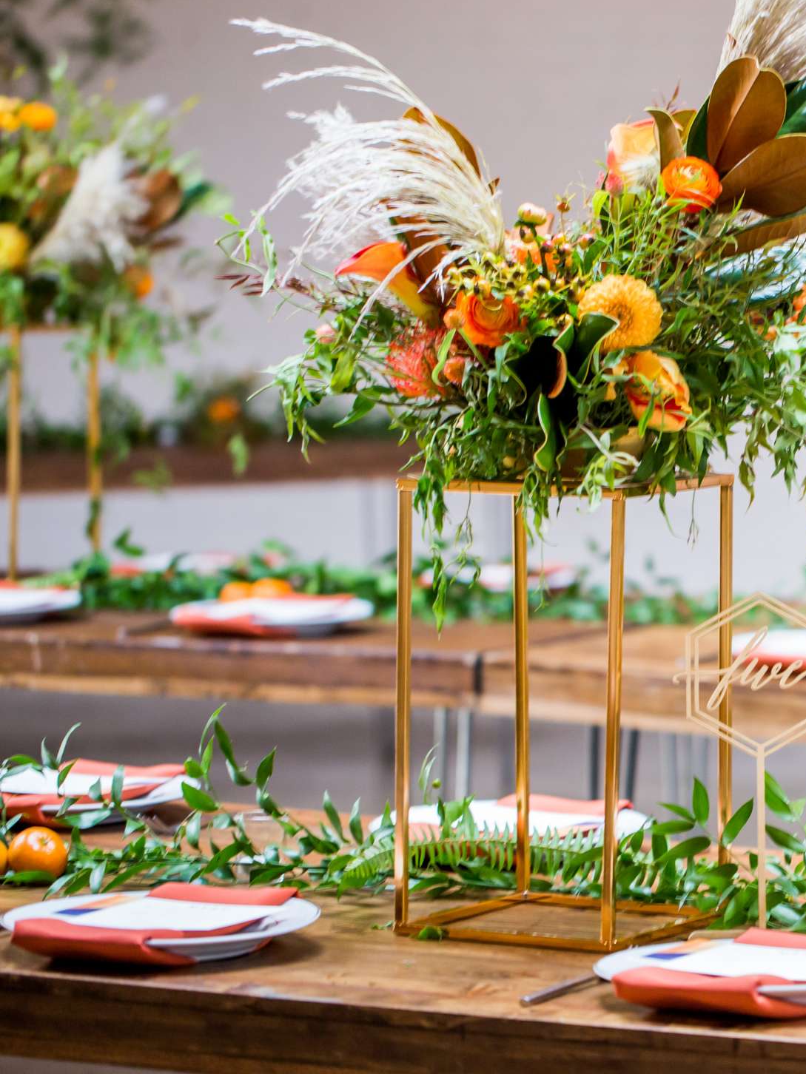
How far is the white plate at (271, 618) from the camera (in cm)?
539.0
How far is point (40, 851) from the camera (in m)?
4.018
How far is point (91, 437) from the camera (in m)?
5.970
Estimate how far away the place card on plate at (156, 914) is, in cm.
379.7
